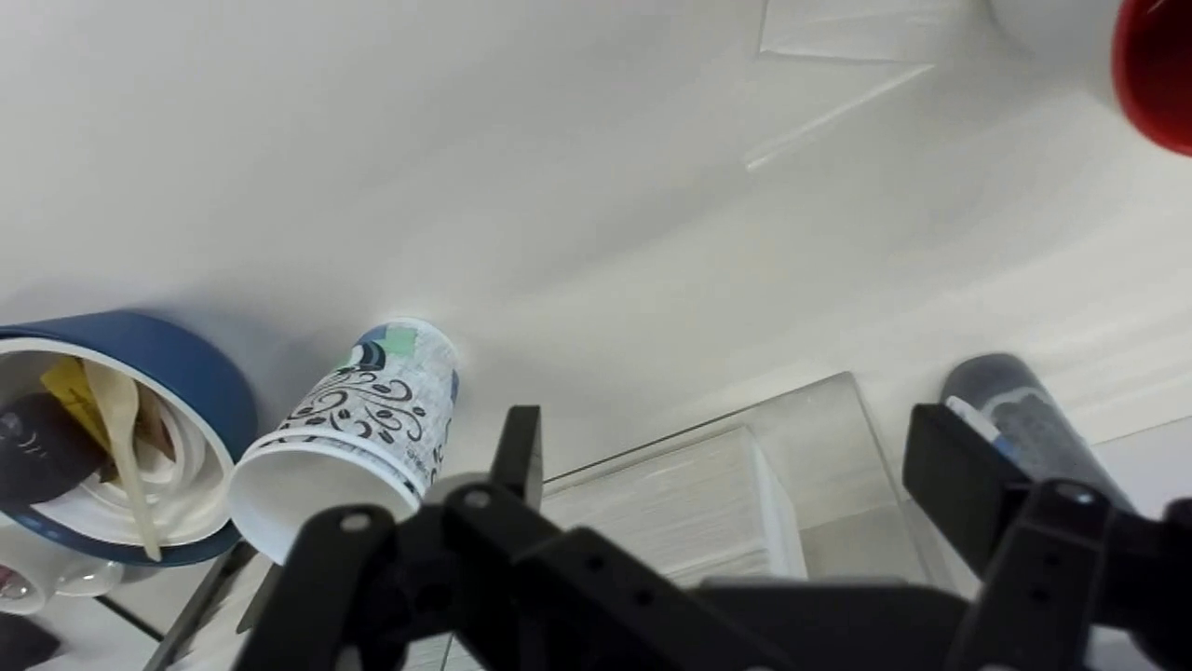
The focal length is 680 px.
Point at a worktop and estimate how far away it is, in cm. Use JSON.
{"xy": [577, 234], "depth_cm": 34.9}
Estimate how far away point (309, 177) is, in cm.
34.2
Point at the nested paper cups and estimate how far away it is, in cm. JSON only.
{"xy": [373, 404], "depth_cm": 30.8}
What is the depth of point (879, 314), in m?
0.363
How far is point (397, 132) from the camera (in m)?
0.326
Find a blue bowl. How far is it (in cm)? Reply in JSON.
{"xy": [209, 378], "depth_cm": 37.8}
